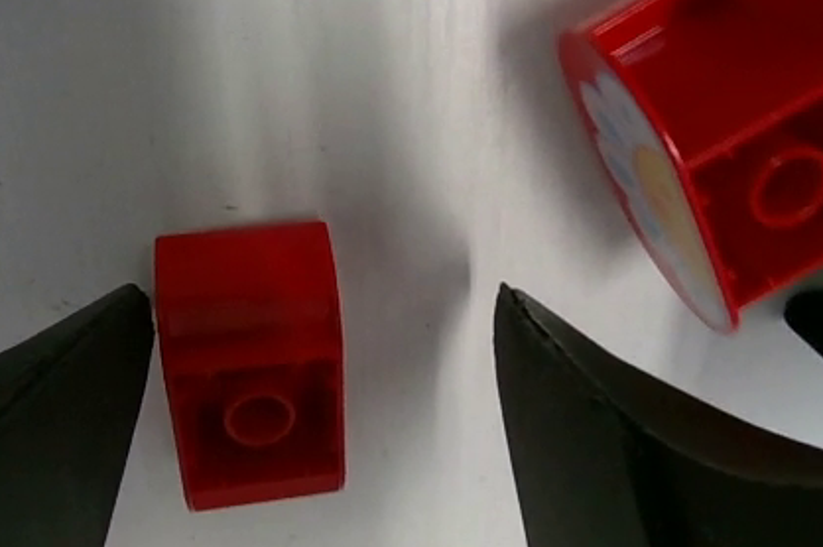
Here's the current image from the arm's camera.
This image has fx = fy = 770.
Looking at the picture, what's the actual width of the small red brick near (249, 364)?
A. 0.013 meters
B. 0.047 meters
C. 0.020 meters
D. 0.031 meters
=> D
Quick check: how far is the rounded red brick near (737, 119) from the small red brick near (249, 364)?
A. 0.371 meters
B. 0.228 meters
C. 0.086 meters
D. 0.140 meters
=> C
Estimate the camera's range to the rounded red brick near (737, 119).
A. 0.182 meters
B. 0.107 meters
=> B
